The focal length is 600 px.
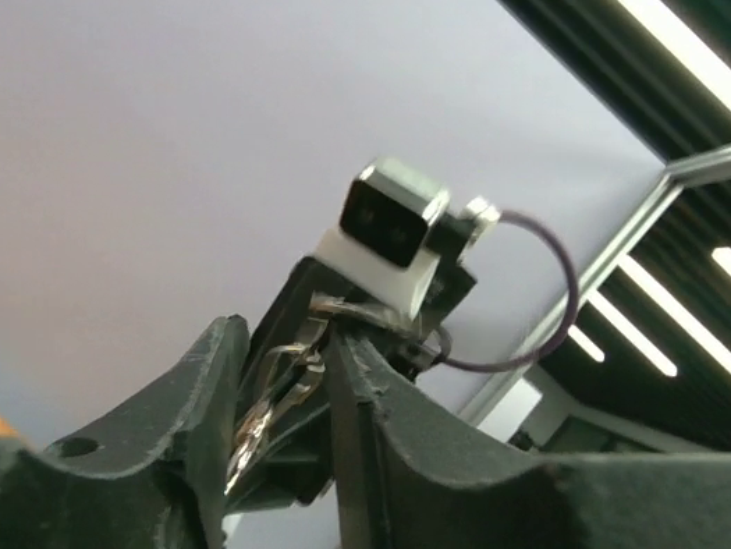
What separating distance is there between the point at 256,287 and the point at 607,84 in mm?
2049

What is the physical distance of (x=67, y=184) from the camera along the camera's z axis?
80.9cm

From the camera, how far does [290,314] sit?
27.5cm

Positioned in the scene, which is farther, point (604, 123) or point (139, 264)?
point (604, 123)

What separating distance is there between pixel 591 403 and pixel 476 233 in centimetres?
456.9

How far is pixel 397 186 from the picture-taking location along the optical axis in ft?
0.905

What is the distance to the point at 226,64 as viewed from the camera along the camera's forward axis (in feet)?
2.825

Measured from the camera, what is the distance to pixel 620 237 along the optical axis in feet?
3.204

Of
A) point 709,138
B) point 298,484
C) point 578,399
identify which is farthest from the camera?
point 578,399

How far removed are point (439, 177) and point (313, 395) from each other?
709mm

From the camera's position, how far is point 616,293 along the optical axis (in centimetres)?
354.4

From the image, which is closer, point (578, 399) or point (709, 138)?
point (709, 138)

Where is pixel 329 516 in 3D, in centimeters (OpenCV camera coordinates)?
(-5.4, 34.8, 87.7)

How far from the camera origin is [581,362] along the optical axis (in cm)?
428.9

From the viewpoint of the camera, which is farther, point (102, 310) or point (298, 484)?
point (102, 310)

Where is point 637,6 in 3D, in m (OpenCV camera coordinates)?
(0.920, -0.919, 2.150)

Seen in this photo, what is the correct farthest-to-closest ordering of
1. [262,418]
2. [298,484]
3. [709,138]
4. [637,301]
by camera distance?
[637,301] → [709,138] → [298,484] → [262,418]

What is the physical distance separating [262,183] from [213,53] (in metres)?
0.206

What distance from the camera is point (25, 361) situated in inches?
30.92

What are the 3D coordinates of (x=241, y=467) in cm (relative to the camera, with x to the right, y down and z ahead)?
(-4.4, 6.8, 21.0)

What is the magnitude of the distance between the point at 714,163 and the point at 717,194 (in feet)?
6.341

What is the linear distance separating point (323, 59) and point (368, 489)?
0.884 m

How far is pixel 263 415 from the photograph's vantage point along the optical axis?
0.774 ft
